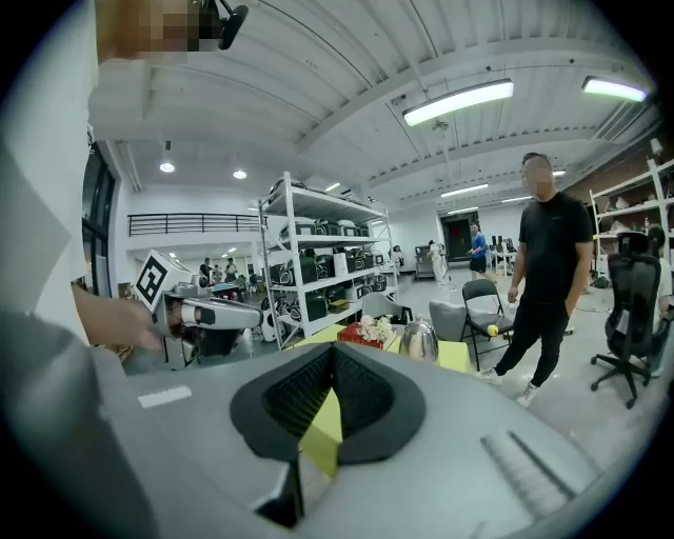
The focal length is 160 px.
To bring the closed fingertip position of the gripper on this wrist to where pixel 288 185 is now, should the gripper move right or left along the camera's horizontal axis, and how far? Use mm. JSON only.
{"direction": "left", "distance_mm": 378}

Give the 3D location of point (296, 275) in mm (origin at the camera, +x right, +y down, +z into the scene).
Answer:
(-299, 87, 1249)

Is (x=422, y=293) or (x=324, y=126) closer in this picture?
(x=324, y=126)

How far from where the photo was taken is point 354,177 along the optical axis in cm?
291.7

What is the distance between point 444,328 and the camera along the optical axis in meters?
1.660

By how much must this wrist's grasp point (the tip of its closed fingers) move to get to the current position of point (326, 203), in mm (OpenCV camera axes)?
(-71, -733, 1618)

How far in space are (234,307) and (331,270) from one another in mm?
1563

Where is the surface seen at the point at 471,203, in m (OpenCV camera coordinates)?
(4.554, -2.015, 4.156)

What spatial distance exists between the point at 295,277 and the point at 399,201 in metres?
4.776

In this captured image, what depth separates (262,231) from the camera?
164.0 cm

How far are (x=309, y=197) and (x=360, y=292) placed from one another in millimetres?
1336

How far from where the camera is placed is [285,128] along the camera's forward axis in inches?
63.73

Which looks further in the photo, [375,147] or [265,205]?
[375,147]

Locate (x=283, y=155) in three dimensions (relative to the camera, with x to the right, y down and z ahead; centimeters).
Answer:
(-70.6, -153.8, 194.5)

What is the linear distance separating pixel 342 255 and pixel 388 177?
249.1 centimetres

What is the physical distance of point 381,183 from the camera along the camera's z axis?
320.5 cm

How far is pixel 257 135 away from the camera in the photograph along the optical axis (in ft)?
5.001

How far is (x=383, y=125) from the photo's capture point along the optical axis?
67.53 inches

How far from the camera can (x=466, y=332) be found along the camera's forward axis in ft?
4.570

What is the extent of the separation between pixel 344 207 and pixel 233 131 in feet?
5.378

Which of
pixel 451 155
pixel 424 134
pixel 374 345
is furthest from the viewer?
pixel 451 155

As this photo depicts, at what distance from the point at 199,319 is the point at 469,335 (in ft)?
7.136

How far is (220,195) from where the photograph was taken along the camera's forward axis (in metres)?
5.621

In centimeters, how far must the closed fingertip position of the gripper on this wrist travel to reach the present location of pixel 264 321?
206.2

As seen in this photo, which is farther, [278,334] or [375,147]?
[375,147]

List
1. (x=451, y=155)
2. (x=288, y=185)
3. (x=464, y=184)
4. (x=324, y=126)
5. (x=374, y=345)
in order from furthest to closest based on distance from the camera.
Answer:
(x=464, y=184) > (x=451, y=155) > (x=324, y=126) > (x=288, y=185) > (x=374, y=345)

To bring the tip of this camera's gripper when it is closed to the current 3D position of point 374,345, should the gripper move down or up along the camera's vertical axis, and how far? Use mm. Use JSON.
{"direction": "down", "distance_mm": 323}
